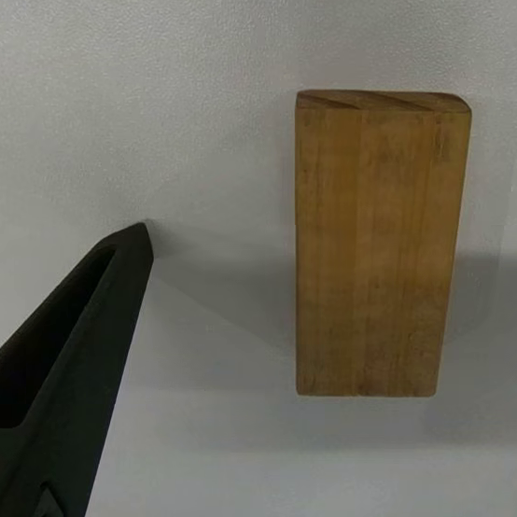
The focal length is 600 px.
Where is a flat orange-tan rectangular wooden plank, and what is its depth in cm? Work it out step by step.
Location: (384, 244)
Edges: (296, 242), (455, 244)
Apparent size = sqrt((455 - 296)^2 + (244 - 242)^2) = 159 px
Real size: about 3.6 cm
Distance from the camera = focal length * real size / apparent size = 600 * 3.6 / 159 = 13.6 cm
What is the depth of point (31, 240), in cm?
15.5
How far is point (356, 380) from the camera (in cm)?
15.3
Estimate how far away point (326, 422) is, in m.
0.185
